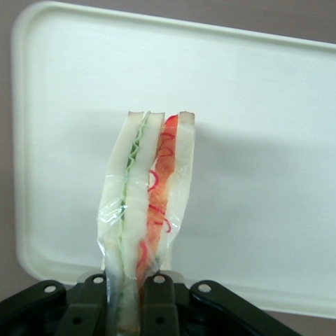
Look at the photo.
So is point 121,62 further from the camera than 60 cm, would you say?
no
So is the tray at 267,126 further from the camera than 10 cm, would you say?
yes
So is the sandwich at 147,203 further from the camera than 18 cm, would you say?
no
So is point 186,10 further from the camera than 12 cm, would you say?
yes
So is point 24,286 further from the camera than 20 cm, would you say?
yes
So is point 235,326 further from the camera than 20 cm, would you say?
no
